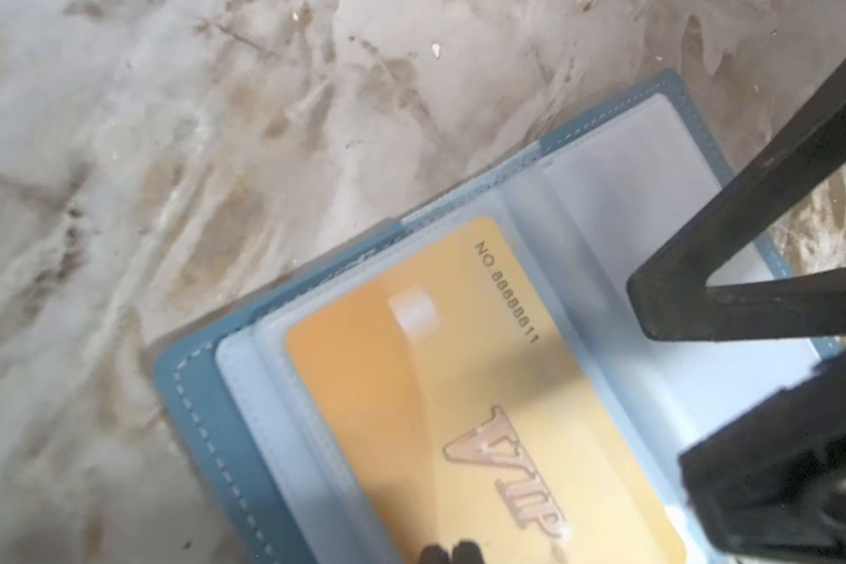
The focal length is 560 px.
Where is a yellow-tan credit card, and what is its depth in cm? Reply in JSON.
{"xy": [488, 453], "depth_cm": 11.6}
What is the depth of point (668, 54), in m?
0.18
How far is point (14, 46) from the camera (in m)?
0.11
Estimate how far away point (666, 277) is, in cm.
11.4
